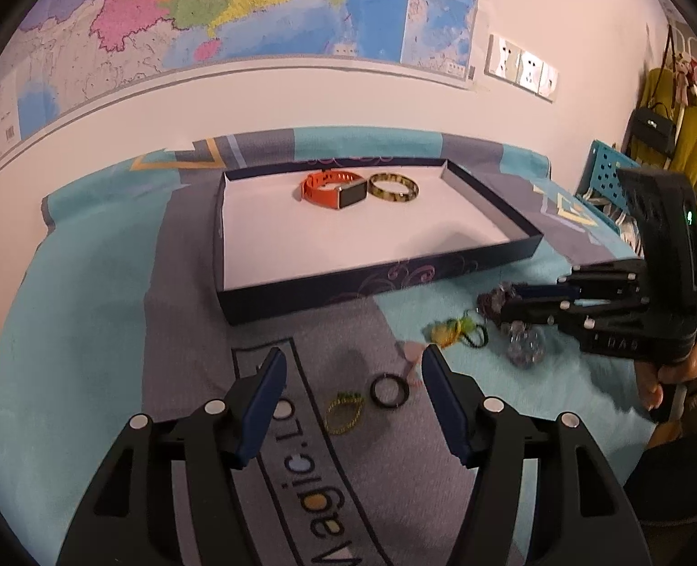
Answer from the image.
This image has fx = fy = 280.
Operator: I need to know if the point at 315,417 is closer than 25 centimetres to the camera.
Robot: yes
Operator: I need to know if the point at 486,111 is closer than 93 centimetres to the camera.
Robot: yes
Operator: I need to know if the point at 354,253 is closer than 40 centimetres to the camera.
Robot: yes
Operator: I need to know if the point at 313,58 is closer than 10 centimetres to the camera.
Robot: no
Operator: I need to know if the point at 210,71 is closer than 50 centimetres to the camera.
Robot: yes
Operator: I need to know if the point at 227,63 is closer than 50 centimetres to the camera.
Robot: yes
